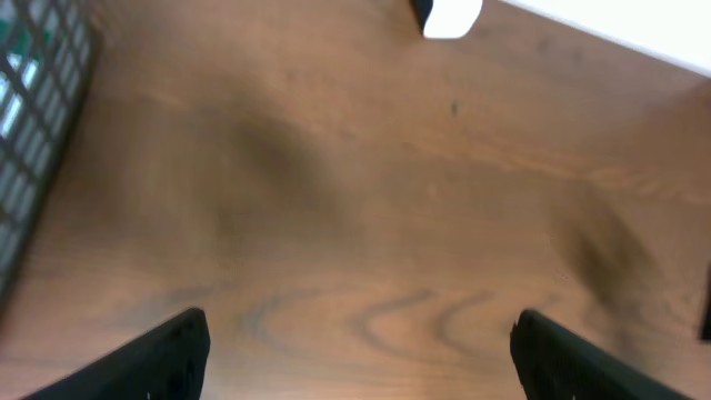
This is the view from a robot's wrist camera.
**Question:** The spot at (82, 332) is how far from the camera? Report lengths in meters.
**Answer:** ~0.299 m

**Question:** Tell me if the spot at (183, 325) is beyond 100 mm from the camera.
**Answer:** no

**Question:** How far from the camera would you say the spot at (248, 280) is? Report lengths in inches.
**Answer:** ~14.1 in

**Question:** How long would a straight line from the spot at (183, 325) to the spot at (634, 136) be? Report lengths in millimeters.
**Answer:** ~825 mm

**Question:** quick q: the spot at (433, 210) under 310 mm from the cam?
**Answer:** no

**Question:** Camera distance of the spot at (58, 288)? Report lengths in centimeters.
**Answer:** ~30.3 cm

